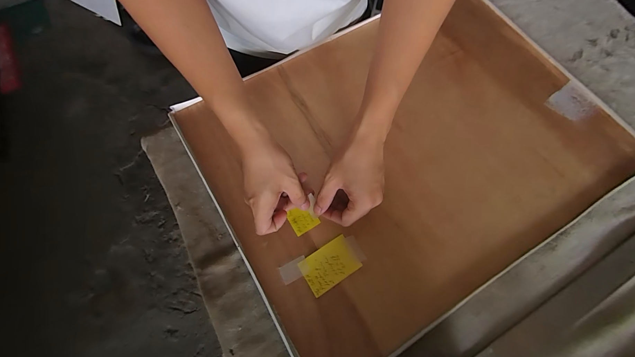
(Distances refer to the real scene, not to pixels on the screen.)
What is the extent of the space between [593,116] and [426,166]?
28.6 cm

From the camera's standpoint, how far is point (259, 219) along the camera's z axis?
33.3 cm

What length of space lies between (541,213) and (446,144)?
6.53 inches

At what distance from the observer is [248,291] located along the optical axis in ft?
1.189

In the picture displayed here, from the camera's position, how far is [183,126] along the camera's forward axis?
1.415 ft

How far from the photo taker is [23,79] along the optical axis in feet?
4.621

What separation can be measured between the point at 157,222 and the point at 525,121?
1293 millimetres

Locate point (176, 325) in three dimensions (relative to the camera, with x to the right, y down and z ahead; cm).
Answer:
(-54.0, 56.4, 102.8)

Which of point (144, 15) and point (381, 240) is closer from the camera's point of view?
point (144, 15)

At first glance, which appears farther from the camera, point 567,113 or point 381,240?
point 567,113

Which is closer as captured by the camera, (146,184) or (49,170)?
(146,184)

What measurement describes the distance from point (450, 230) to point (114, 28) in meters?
1.944

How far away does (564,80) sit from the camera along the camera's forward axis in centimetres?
45.6

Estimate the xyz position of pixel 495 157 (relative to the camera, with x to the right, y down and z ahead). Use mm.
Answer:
(284, -33, 427)

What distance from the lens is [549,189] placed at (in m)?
0.407

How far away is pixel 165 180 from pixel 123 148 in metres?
1.084

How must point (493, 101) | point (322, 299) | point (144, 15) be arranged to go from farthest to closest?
point (493, 101), point (322, 299), point (144, 15)

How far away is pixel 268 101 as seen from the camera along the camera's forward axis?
446mm

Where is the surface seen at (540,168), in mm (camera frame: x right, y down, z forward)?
(348, -16, 417)

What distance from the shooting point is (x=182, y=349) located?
100.7 cm

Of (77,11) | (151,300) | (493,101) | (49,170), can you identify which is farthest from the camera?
(77,11)

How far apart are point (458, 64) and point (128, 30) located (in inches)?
67.14

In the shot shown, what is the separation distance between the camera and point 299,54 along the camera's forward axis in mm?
470
